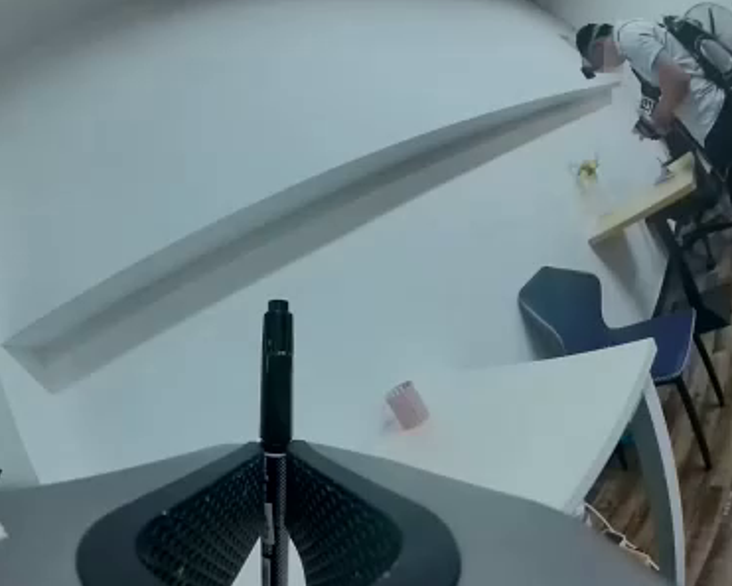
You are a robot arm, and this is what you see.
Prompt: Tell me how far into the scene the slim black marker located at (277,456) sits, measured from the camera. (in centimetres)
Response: Depth: 10 cm.

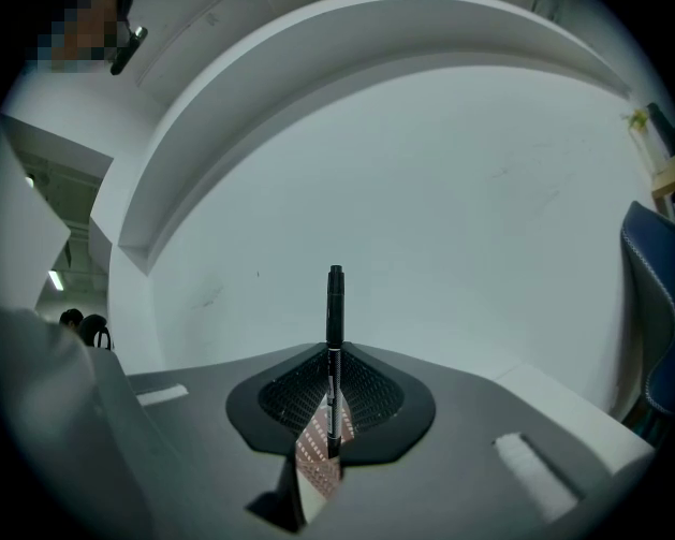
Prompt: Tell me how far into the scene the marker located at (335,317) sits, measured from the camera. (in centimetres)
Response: Depth: 11 cm.

